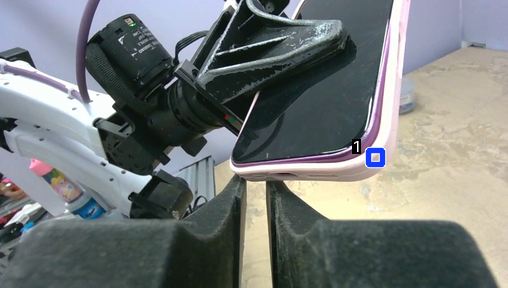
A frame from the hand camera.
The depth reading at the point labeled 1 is 7.8 centimetres.
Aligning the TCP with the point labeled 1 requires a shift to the right.
